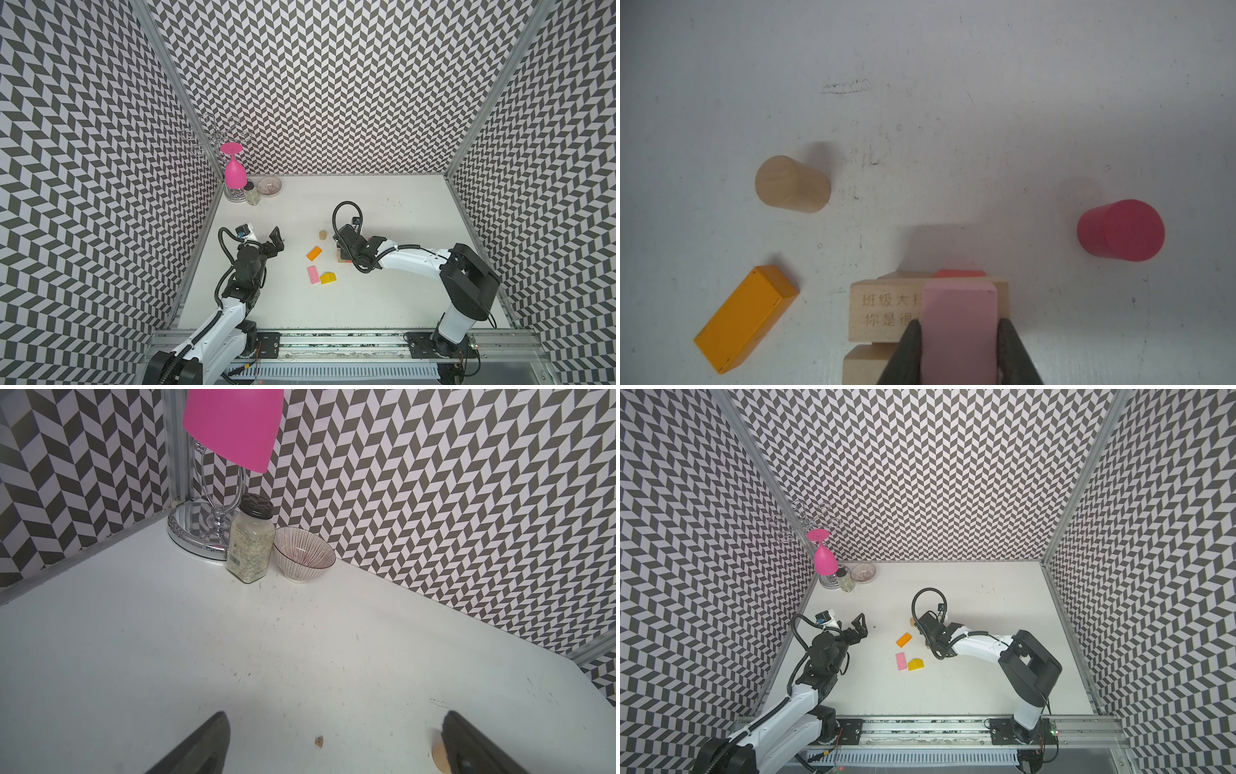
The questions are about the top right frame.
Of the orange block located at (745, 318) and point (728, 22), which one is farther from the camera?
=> Point (728, 22).
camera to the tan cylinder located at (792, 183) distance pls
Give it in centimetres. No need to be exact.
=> Around 14 centimetres.
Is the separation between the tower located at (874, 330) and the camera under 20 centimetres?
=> Yes.
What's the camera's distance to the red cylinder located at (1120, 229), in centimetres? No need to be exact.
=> Around 10 centimetres.
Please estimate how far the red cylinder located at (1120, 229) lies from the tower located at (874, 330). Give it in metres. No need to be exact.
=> Around 0.13 metres.
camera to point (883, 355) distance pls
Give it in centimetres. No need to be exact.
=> Around 10 centimetres.
